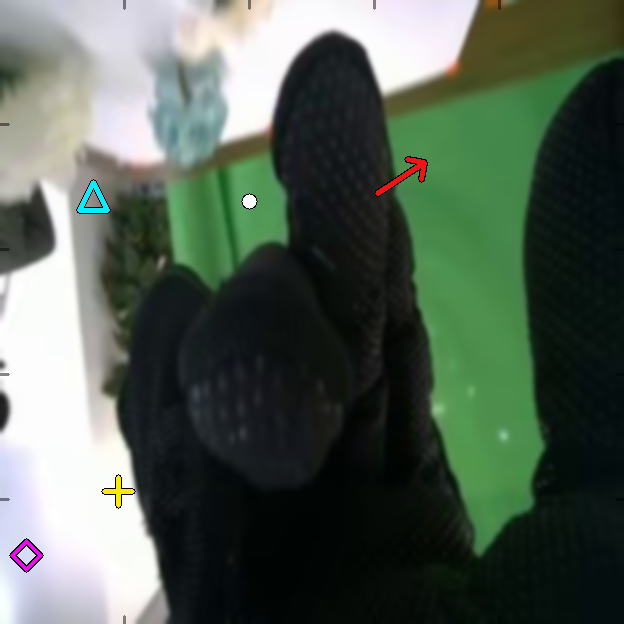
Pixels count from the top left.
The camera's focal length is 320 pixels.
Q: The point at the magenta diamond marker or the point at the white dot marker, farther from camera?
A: Looks like the point at the magenta diamond marker.
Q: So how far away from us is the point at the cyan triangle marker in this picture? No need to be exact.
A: Around 2.4 m.
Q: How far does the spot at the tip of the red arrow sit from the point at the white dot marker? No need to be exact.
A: Looks like 0.7 m.
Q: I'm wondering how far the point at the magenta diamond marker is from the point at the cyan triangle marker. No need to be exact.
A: approx 1.7 m
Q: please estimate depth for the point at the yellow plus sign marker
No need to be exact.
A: I'd estimate 2.6 m.
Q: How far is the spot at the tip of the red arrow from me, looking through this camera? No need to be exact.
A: 1.0 m or so.
